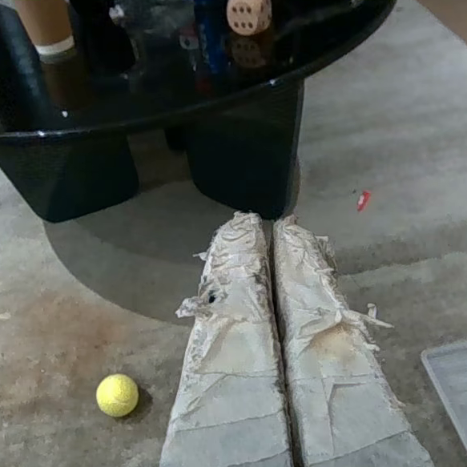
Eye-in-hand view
1. What's the depth of the die in this frame?
72.1 cm
2. Not the length, the width: how wide is the ball?
6.9 cm
